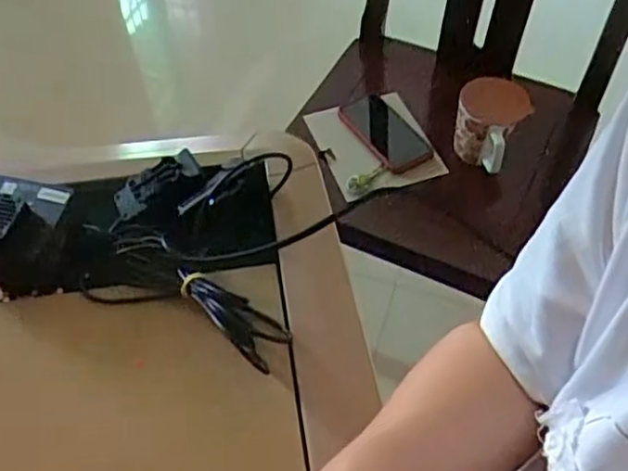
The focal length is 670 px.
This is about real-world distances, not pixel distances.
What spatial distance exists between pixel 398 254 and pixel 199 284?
1.640 feet

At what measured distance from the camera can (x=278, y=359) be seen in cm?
47.1

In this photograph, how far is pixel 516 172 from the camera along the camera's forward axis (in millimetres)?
1147

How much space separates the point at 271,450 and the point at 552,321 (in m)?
0.228

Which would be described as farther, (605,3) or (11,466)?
(605,3)

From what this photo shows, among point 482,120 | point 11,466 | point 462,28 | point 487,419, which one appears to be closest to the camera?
point 487,419

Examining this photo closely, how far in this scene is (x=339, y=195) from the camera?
1065 mm

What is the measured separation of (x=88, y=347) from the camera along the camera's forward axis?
49.9 cm

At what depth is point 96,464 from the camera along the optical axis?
476 millimetres

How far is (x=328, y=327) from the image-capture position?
0.503 meters

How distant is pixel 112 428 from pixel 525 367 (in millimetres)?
287

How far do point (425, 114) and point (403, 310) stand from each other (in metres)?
0.442

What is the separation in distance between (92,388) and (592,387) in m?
0.338

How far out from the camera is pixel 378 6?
3.975 feet

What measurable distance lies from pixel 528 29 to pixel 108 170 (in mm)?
773

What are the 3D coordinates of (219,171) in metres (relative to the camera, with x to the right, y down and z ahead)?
(-0.080, -0.055, 0.573)

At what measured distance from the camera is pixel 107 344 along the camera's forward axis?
0.500m

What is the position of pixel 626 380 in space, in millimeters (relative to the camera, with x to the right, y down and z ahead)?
(140, 65, 303)

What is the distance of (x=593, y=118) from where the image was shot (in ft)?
3.814

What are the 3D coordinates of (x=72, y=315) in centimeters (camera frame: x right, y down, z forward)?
(-18.3, 6.1, 51.2)

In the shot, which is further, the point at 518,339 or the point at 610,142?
the point at 518,339

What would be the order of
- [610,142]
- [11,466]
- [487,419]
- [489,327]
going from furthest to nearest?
[11,466]
[489,327]
[487,419]
[610,142]

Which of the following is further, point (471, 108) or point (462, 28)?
point (462, 28)
